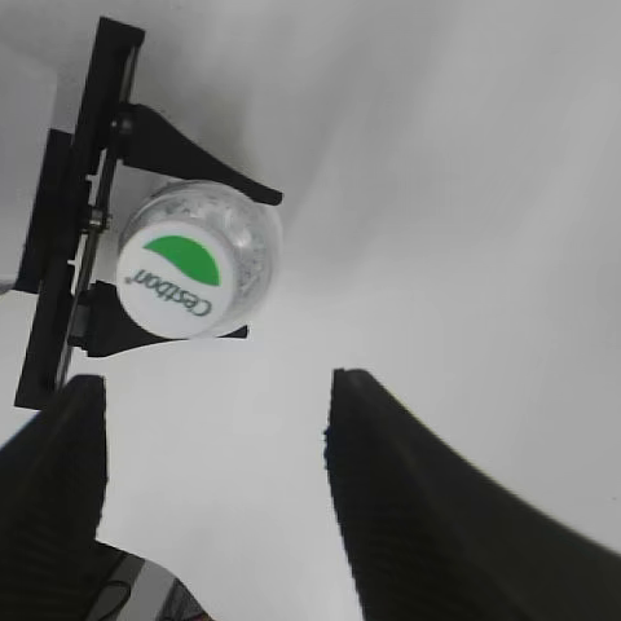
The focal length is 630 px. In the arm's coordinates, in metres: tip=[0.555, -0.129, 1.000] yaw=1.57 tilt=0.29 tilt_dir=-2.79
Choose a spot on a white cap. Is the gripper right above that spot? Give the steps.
White cap: pixel (177, 268)
Going straight down, the gripper lands at: (245, 311)
Error right in the image ≈ -0.014 m
Error up in the image ≈ 0.023 m
Image right, in the arm's axes = (cos(yaw), sin(yaw)) = (cos(1.57), sin(1.57)) = (0.001, 1.000)
Image up, in the arm's axes = (-sin(yaw), cos(yaw)) = (-1.000, 0.001)
Move = error right * image right + error up * image up = -0.014 * (0.001, 1.000) + 0.023 * (-1.000, 0.001) = (-0.023, -0.014) m
Target = tip + move = (0.555, -0.129) + (-0.023, -0.014) = (0.532, -0.143) m
Length of the move = sqrt((-0.023)^2 + (-0.014)^2) = 0.027 m
Lined up (within 0.02 m)? 0.027 >= 0.02, so no
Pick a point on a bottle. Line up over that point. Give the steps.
Bottle: pixel (201, 245)
Going straight down, the gripper lands at: (245, 311)
Error right in the image ≈ -0.008 m
Error up in the image ≈ 0.029 m
Image right, in the arm's axes = (cos(yaw), sin(yaw)) = (cos(1.57), sin(1.57)) = (0.001, 1.000)
Image up, in the arm's axes = (-sin(yaw), cos(yaw)) = (-1.000, 0.001)
Move = error right * image right + error up * image up = -0.008 * (0.001, 1.000) + 0.029 * (-1.000, 0.001) = (-0.029, -0.008) m
Target = tip + move = (0.555, -0.129) + (-0.029, -0.008) = (0.526, -0.137) m
Length of the move = sqrt((-0.029)^2 + (-0.008)^2) = 0.030 m
Lined up already (within 0.02 m)? 0.030 >= 0.02, so no
